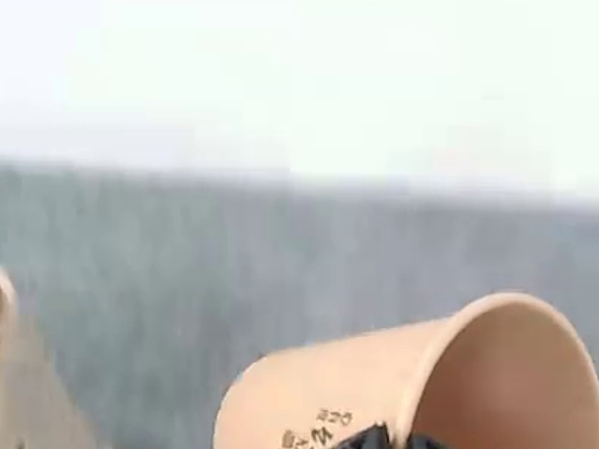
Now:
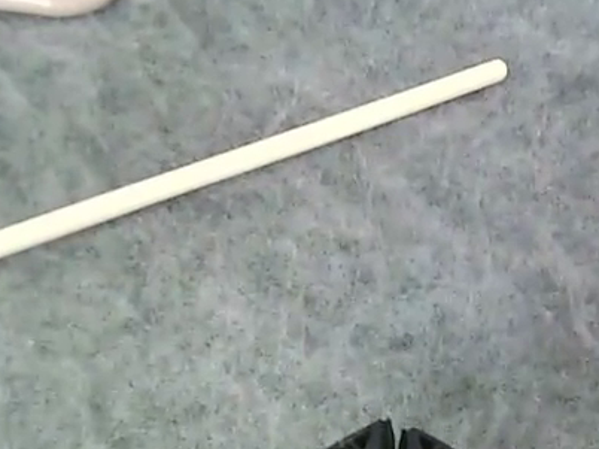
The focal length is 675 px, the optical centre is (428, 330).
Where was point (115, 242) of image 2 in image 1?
out of view
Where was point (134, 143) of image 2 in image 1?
out of view
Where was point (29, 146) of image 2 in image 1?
out of view
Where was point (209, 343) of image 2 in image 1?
out of view
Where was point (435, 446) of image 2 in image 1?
on the gripper
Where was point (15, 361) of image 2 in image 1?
out of view
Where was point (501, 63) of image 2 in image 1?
out of view
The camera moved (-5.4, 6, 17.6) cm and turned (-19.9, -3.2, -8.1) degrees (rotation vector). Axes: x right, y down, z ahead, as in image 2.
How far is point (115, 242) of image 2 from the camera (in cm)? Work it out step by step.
In image 1: out of view, so can't triangulate
Depth by eye ≈ 15.7 cm
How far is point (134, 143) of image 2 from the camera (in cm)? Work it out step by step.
In image 1: out of view, so can't triangulate
Depth by eye ≈ 16.1 cm
